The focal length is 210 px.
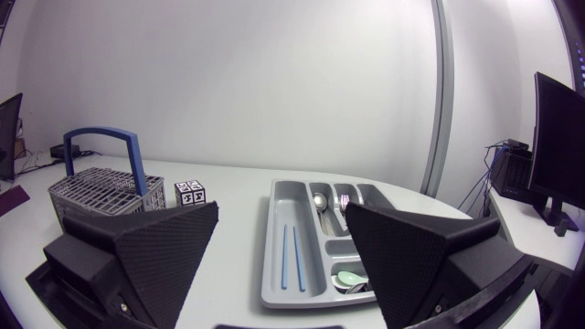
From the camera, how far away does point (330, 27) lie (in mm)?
690

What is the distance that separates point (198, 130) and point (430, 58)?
107.8cm

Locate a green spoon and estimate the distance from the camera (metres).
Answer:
(349, 278), 0.253 metres

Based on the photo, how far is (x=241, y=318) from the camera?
0.644 feet

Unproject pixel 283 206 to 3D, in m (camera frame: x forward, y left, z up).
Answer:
(0.506, 0.001, -0.132)

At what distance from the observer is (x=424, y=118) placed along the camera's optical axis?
78.4cm

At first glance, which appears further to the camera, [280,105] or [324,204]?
[280,105]

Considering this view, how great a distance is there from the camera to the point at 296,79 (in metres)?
0.74

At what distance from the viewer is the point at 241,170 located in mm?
766

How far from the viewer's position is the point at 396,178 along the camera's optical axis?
85.1 cm

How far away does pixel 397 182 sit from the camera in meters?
0.85

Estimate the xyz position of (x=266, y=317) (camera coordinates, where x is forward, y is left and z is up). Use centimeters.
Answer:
(20.2, 2.2, -20.6)

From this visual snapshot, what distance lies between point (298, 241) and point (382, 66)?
0.74m

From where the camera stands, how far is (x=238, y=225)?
1.356ft

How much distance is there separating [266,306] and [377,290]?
0.636 ft

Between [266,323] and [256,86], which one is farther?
[256,86]

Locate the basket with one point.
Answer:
(101, 186)

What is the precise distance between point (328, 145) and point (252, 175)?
0.32 meters

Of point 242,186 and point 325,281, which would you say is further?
point 242,186

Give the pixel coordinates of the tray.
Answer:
(271, 256)
